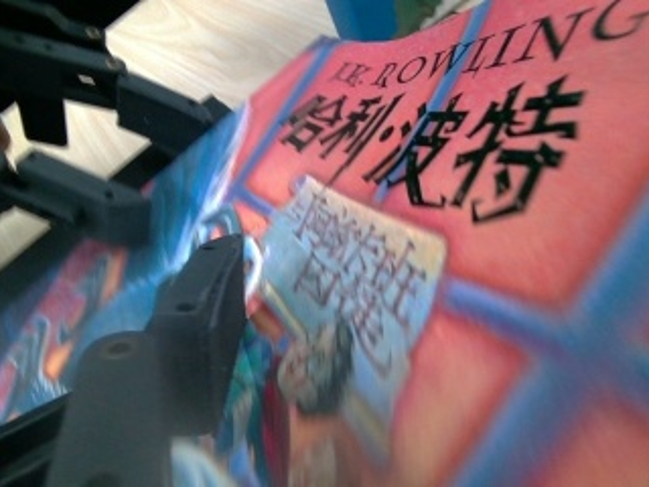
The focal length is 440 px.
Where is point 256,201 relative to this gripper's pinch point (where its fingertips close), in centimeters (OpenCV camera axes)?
(-2.4, -1.8, 1.3)

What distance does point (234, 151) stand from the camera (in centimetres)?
15.9

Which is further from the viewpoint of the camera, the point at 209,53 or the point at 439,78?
the point at 209,53

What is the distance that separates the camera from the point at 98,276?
149 mm

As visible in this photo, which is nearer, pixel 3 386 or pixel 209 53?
pixel 3 386

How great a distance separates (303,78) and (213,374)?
12.4 cm

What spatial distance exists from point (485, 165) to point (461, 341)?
0.047 meters

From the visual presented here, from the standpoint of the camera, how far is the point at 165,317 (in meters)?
0.070

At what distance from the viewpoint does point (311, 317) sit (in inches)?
3.48

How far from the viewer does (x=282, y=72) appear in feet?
0.566

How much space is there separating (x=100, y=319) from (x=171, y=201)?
0.049 metres

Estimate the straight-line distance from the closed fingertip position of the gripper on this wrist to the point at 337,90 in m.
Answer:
0.063

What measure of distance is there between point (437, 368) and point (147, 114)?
0.515 feet

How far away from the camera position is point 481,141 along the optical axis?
104mm

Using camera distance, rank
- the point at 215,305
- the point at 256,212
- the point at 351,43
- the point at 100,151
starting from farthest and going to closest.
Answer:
the point at 100,151
the point at 351,43
the point at 256,212
the point at 215,305

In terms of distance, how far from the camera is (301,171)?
12.1cm

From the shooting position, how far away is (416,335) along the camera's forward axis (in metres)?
0.076

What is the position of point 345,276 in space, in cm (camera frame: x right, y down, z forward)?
(0.4, 0.7, 8.9)

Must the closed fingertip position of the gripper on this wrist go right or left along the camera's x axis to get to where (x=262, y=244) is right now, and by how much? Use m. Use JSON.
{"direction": "left", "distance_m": 0.020}

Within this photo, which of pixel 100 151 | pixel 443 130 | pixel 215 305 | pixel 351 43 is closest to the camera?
pixel 215 305

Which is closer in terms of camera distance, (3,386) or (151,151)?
(3,386)

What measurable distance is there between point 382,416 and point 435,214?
0.151 ft

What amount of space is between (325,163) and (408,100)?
0.026 m

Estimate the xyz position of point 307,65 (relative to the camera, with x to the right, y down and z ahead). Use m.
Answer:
(-0.007, -0.067, 0.167)

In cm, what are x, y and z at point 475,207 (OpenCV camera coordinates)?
(3.3, -0.8, 9.8)

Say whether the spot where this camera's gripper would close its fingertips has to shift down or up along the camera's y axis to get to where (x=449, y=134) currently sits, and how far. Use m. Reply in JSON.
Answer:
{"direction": "up", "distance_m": 0.032}

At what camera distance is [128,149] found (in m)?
0.288
